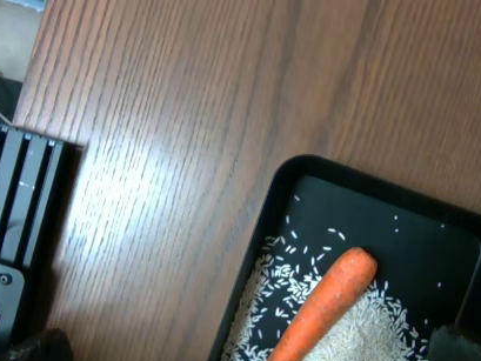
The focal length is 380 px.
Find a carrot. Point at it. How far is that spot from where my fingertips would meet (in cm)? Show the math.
Where the fingertips would meet: at (247, 347), depth ≈ 9.5 cm
Carrot: at (338, 292), depth ≈ 28.1 cm
Ahead = object depth - fingertip depth = 28.1 - 9.5 = 18.6 cm
Right of the fingertips ≈ 6.5 cm
Down from the fingertips ≈ 2.5 cm
Total distance = √(ahead² + right² + down²) = √(18.6² + 6.5² + 2.5²) = 19.9 cm
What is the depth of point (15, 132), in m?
0.298
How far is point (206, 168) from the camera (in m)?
0.310
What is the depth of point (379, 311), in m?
0.299
